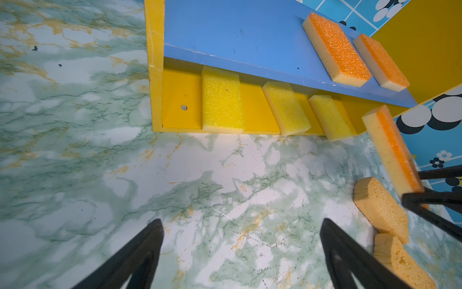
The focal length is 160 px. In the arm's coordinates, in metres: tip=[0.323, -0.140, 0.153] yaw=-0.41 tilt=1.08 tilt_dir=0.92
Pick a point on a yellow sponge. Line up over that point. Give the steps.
Yellow sponge: at (222, 100)
Where the gripper would land: (192, 236)
Offset right in the picture ~ 0.015 m
Offset up in the picture ~ 0.186 m
Picture right, in the arm's axes = (cos(yaw), sin(yaw)) = (cos(-0.41), sin(-0.41)) = (0.917, -0.399)
Picture up, in the arm's axes = (-sin(yaw), cos(yaw)) = (0.399, 0.917)
Move = offset right * picture right + offset up * picture up = 0.015 * (0.917, -0.399) + 0.186 * (0.399, 0.917) = (0.088, 0.165) m
New position = tip + move = (0.323, -0.140) + (0.088, 0.165) = (0.411, 0.025) m
Length of the move = sqrt(0.088**2 + 0.165**2) = 0.187 m
Lined up before moving (within 0.02 m)? 0.187 >= 0.02, so no
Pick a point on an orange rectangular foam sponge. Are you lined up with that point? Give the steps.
Orange rectangular foam sponge: at (345, 66)
Where the gripper would land: (192, 236)
Offset right in the picture ~ 0.142 m
Offset up in the picture ~ 0.178 m
Picture right, in the arm's axes = (cos(yaw), sin(yaw)) = (cos(-0.41), sin(-0.41)) = (0.917, -0.399)
Picture up, in the arm's axes = (-sin(yaw), cos(yaw)) = (0.399, 0.917)
Move = offset right * picture right + offset up * picture up = 0.142 * (0.917, -0.399) + 0.178 * (0.399, 0.917) = (0.201, 0.107) m
New position = tip + move = (0.323, -0.140) + (0.201, 0.107) = (0.524, -0.033) m
Length of the move = sqrt(0.201**2 + 0.107**2) = 0.228 m
Lined up (within 0.02 m)? 0.228 >= 0.02, so no
